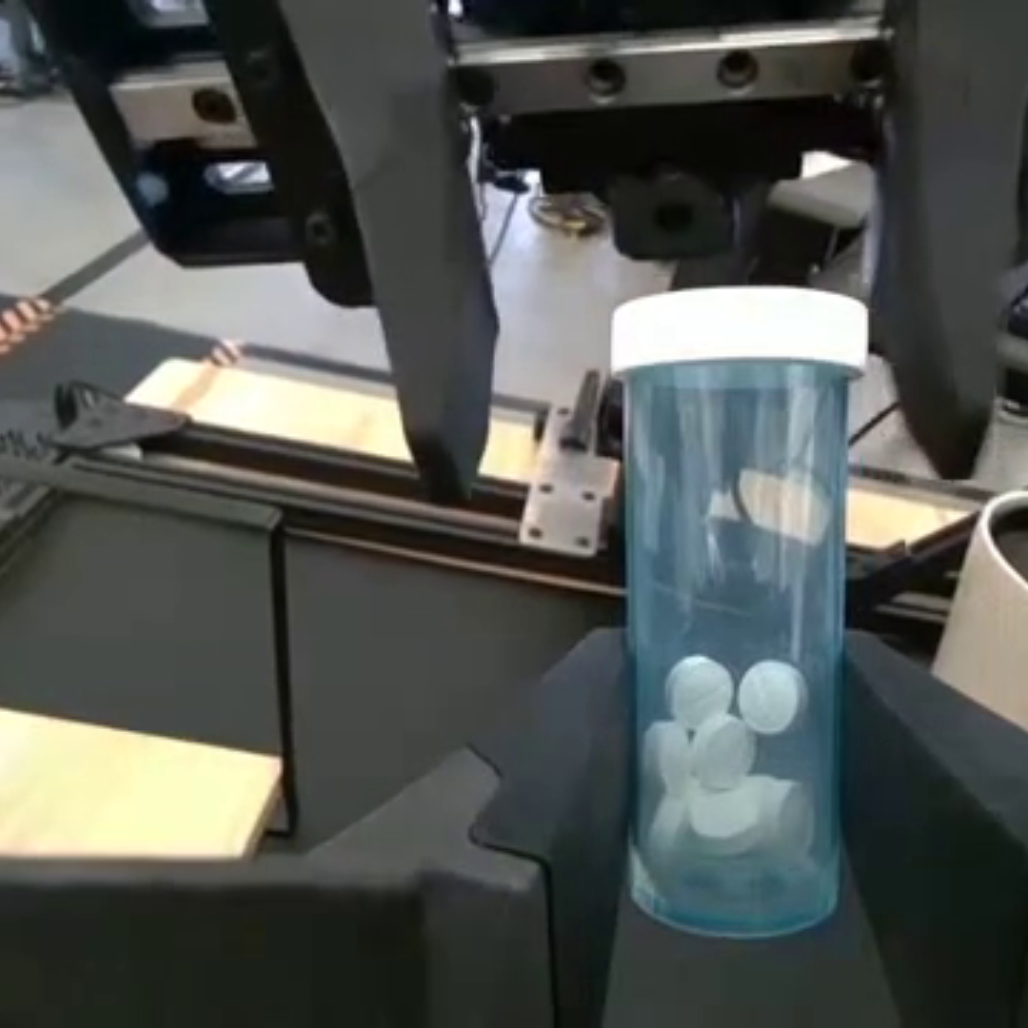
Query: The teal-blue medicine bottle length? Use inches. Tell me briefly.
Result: The maximum extent of the teal-blue medicine bottle is roughly 2.5 inches.
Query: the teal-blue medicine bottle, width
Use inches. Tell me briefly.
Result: The estimated width of the teal-blue medicine bottle is 0.9 inches.
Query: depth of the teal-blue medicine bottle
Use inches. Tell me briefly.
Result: The camera sees the teal-blue medicine bottle at a depth of 3.6 inches.
